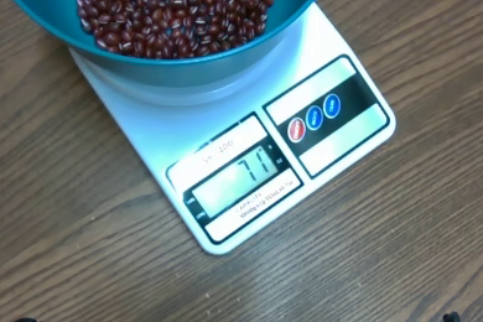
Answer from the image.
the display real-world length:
5.1cm
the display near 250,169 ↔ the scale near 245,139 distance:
1.9cm
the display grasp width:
2.0cm
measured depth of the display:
24.8cm
